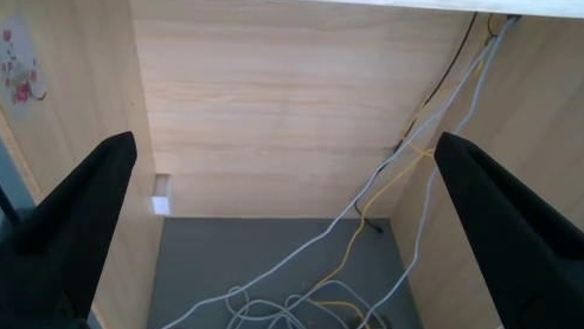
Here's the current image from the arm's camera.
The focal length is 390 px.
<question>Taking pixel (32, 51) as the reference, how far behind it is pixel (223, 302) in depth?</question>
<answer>Roughly 73.8 cm.</answer>
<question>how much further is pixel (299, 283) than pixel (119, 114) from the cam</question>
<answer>Roughly 49.3 cm.</answer>
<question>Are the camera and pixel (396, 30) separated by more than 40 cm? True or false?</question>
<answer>True.</answer>
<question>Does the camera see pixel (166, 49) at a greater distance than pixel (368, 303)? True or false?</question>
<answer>False.</answer>
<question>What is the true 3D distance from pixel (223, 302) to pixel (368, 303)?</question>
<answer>Roughly 40.6 cm.</answer>
